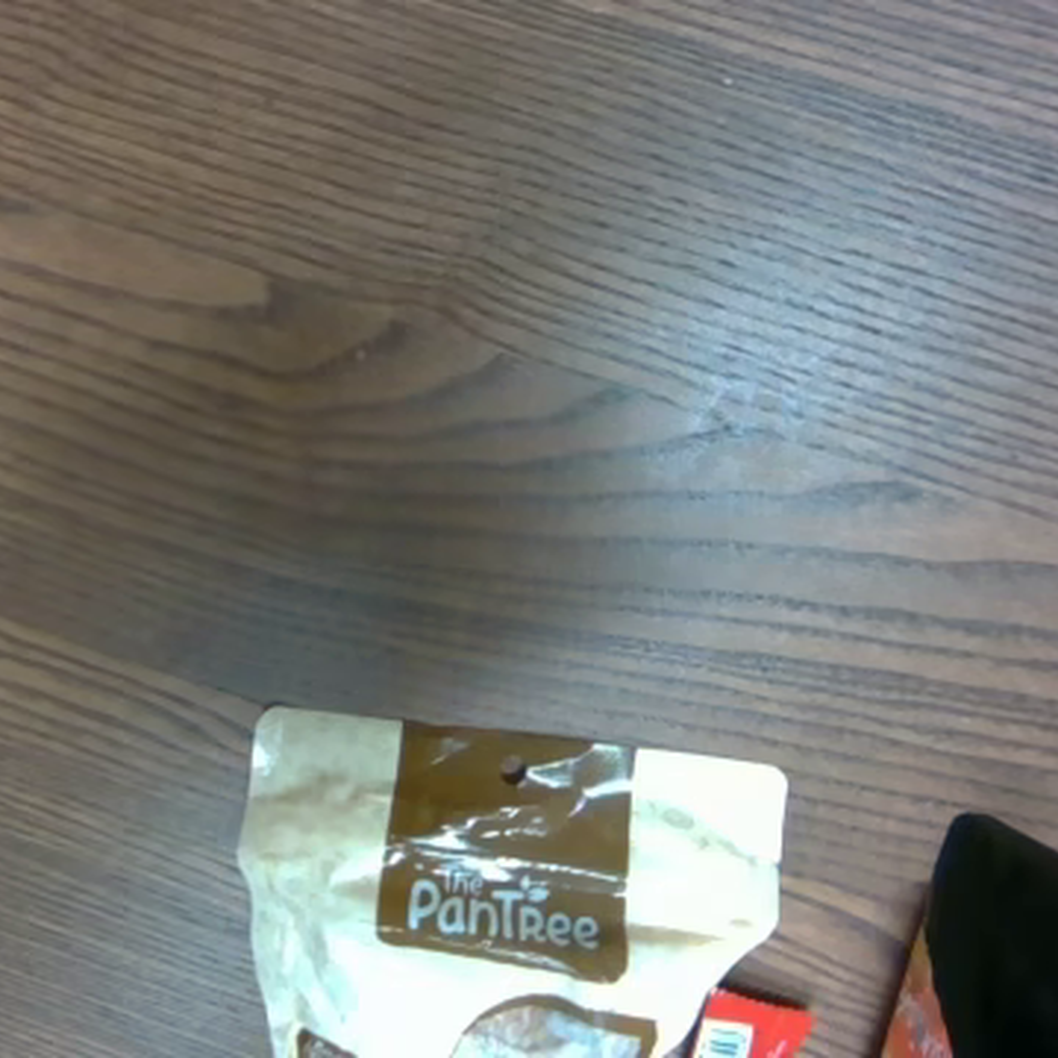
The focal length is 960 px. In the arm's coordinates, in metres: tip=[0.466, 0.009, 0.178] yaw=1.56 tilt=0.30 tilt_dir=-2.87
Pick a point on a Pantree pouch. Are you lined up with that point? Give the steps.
Pantree pouch: pixel (512, 883)
Going straight down, the gripper lands at: (463, 545)
Error right in the picture ≈ 0.016 m
Error up in the picture ≈ -0.094 m
Picture right, in the arm's axes = (cos(yaw), sin(yaw)) = (cos(1.56), sin(1.56)) = (0.011, 1.000)
Picture up, in the arm's axes = (-sin(yaw), cos(yaw)) = (-1.000, 0.011)
Move = error right × picture right + error up × picture up = 0.016 × (0.011, 1.000) + (-0.094) × (-1.000, 0.011) = (0.094, 0.015) m
Goal = tip + move = (0.466, 0.009) + (0.094, 0.015) = (0.560, 0.024) m
Distance to move = √(0.094² + 0.015²) = 0.095 m
Lined up (within 0.02 m)? 0.095 ≥ 0.02, so no
